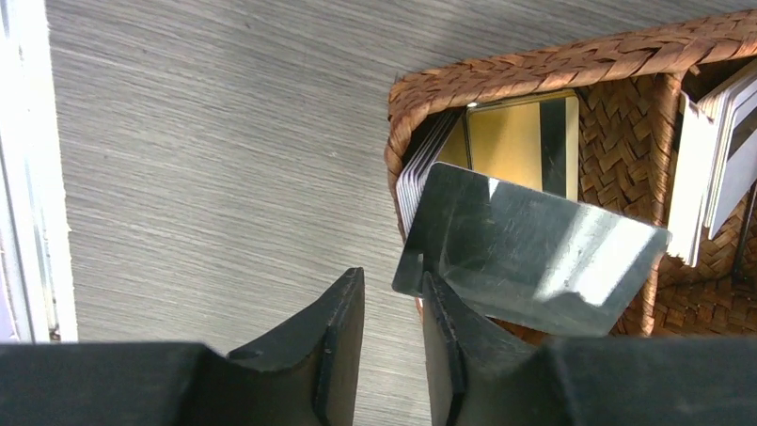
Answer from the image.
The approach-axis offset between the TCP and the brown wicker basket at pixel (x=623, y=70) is 0.034 meters.
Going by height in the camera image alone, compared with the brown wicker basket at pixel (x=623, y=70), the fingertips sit lower.
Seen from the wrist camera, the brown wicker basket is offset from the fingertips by 0.073 meters right.
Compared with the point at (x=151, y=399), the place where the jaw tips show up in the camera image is higher.
